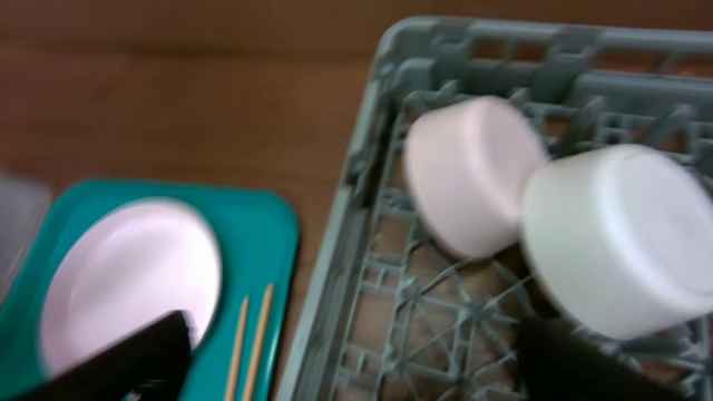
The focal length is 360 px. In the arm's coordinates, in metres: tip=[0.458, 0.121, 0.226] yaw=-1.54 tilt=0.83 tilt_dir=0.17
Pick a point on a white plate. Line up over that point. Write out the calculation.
White plate: at (139, 267)
Spot straight below the gripper: (393, 343)
Error right in the picture ≈ -0.255 m
Error up in the picture ≈ 0.069 m
Picture right, in the arm's axes = (cos(yaw), sin(yaw)) = (cos(-1.54), sin(-1.54)) = (0.031, -1.000)
Picture up, in the arm's axes = (-sin(yaw), cos(yaw)) = (1.000, 0.031)
Move = error right × picture right + error up × picture up = -0.255 × (0.031, -1.000) + 0.069 × (1.000, 0.031) = (0.061, 0.257) m
Target = tip + move = (0.458, 0.121) + (0.061, 0.257) = (0.519, 0.378) m
Distance to move = √(0.061² + 0.257²) = 0.264 m
Lined up before moving (within 0.02 m)? 0.264 ≥ 0.02, so no
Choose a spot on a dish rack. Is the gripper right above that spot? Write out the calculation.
Dish rack: at (412, 312)
Spot straight below the gripper: (393, 343)
Error right in the picture ≈ 0.017 m
Error up in the picture ≈ 0.023 m
Picture right, in the arm's axes = (cos(yaw), sin(yaw)) = (cos(-1.54), sin(-1.54)) = (0.031, -1.000)
Picture up, in the arm's axes = (-sin(yaw), cos(yaw)) = (1.000, 0.031)
Move = error right × picture right + error up × picture up = 0.017 × (0.031, -1.000) + 0.023 × (1.000, 0.031) = (0.024, -0.016) m
Target = tip + move = (0.458, 0.121) + (0.024, -0.016) = (0.482, 0.105) m
Distance to move = √(0.024² + (-0.016)²) = 0.029 m
Lined up (within 0.02 m)? 0.029 ≥ 0.02, so no
